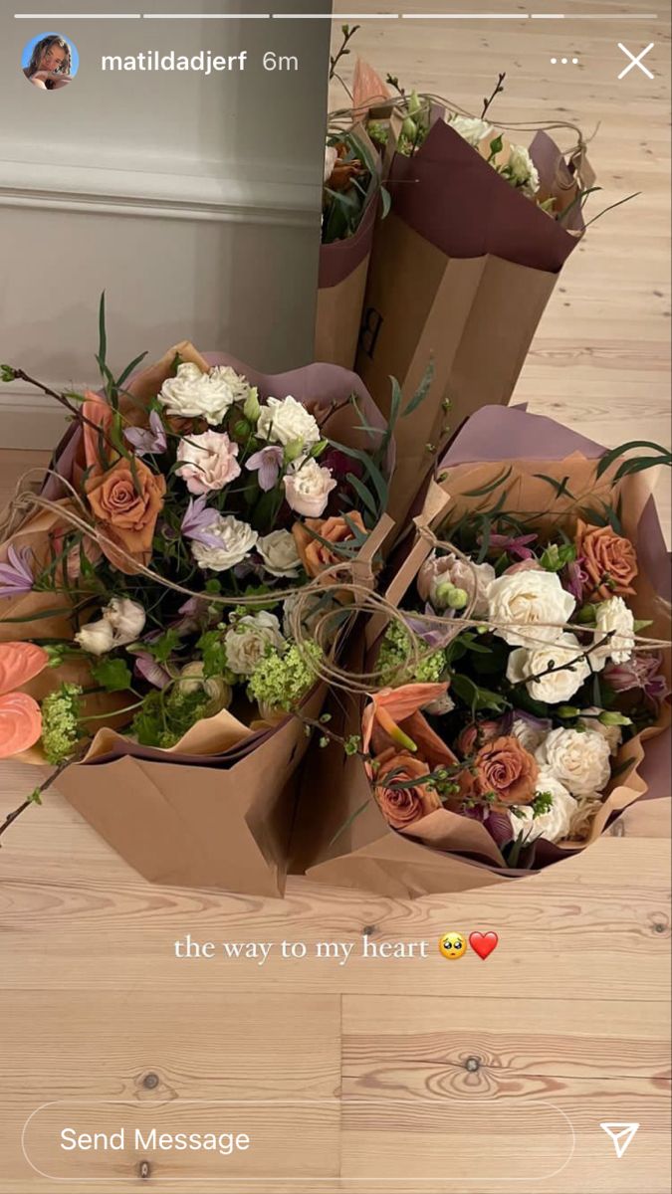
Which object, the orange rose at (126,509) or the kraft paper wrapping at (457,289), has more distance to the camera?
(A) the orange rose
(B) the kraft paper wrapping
B
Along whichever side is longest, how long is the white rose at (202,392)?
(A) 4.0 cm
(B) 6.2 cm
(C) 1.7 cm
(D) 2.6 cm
B
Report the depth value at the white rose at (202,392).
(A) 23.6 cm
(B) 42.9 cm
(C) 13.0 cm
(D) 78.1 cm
D
